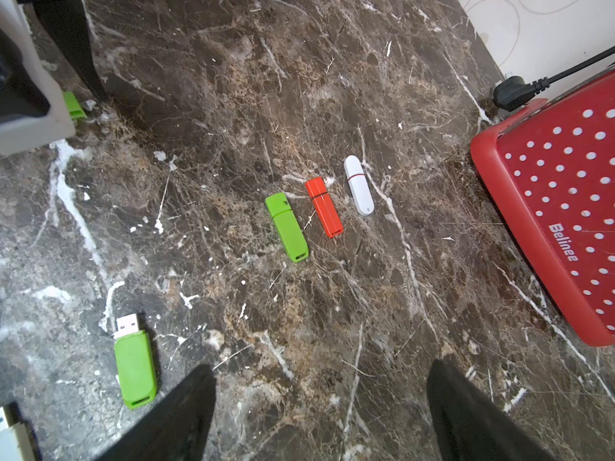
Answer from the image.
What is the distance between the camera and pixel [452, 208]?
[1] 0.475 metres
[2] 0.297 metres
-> [2] 0.297 metres
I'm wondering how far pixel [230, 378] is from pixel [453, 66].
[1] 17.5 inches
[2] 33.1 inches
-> [1] 17.5 inches
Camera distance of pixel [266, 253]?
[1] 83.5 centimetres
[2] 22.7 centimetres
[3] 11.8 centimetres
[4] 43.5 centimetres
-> [2] 22.7 centimetres
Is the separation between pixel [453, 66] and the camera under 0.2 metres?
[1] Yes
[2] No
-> [2] No
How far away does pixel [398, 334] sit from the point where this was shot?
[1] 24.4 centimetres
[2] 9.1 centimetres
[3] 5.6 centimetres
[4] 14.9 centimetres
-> [1] 24.4 centimetres
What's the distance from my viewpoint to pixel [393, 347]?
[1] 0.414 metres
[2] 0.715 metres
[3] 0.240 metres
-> [3] 0.240 metres
